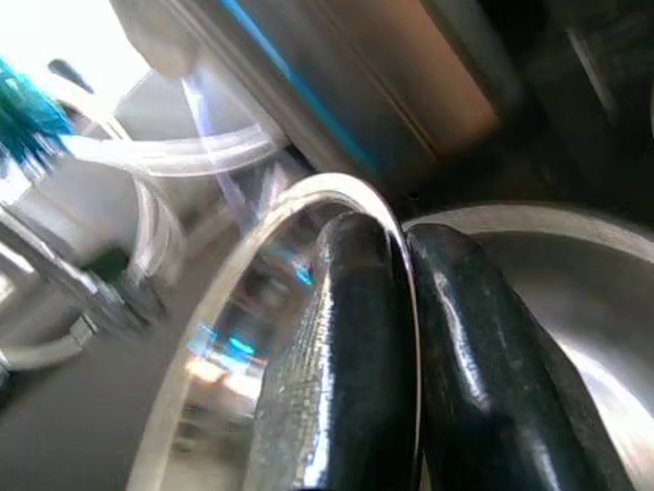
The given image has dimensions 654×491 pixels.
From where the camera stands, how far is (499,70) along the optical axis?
0.734ft

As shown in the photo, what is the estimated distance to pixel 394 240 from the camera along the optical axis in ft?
0.281

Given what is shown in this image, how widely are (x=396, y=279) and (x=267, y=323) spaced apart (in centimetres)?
11.8

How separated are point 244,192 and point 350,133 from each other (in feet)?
0.631

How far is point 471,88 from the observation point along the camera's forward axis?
0.222 m

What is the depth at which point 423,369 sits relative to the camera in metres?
0.066

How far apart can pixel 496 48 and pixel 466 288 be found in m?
0.187

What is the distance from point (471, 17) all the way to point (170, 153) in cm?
26.0

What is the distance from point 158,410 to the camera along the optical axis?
18.9cm

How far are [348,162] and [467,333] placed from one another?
18.5 cm

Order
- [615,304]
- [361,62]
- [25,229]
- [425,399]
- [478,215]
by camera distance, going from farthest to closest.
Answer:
[25,229] → [361,62] → [478,215] → [615,304] → [425,399]

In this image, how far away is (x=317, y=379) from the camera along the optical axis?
2.37 inches

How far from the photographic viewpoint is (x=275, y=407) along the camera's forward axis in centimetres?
6.2

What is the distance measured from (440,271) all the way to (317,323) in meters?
0.019

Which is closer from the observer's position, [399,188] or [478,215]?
[478,215]

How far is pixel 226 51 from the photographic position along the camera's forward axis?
22.2cm

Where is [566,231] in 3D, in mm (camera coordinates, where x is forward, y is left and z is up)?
(137, -63, 4)

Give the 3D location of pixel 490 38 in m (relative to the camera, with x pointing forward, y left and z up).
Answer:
(0.218, -0.070, 0.088)

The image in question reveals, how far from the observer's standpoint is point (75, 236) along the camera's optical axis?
47.9 centimetres

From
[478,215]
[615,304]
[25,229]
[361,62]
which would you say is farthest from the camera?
[25,229]

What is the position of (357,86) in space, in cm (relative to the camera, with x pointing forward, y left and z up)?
(21.8, -1.3, 6.7)

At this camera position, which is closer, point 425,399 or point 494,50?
point 425,399

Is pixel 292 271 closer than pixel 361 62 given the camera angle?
Yes
